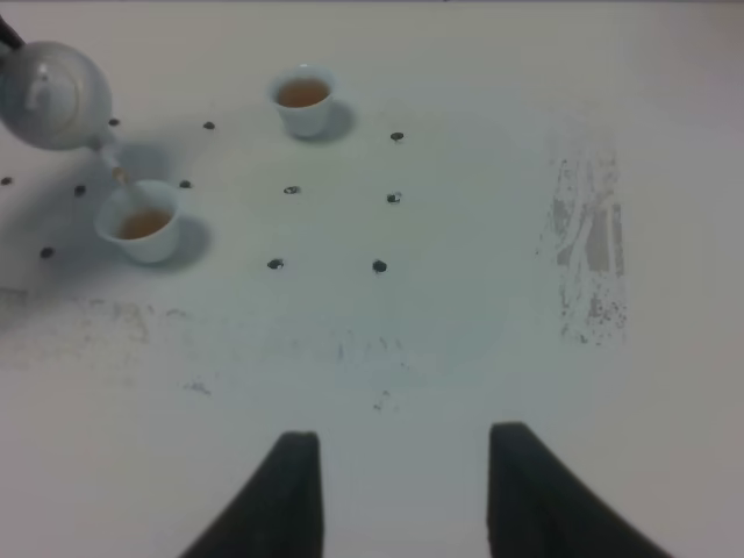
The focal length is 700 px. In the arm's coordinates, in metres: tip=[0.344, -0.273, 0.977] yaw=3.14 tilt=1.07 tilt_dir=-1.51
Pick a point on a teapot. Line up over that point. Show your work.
Teapot: pixel (54, 93)
Where the gripper would land: below the image
Offset right in the image ≈ -0.218 m
Offset up in the image ≈ 0.316 m
Image right, in the arm's axes = (cos(yaw), sin(yaw)) = (cos(3.14), sin(3.14)) = (-1.000, 0.002)
Image up, in the arm's axes = (-sin(yaw), cos(yaw)) = (-0.002, -1.000)
Move = offset right * image right + offset up * image up = -0.218 * (-1.000, 0.002) + 0.316 * (-0.002, -1.000) = (0.217, -0.316) m
Target = tip + move = (0.344, -0.273) + (0.217, -0.316) = (0.561, -0.589) m
Distance to move = sqrt(0.217^2 + (-0.316)^2) = 0.383 m
Lined up already (within 0.02 m)? 0.383 >= 0.02, so no
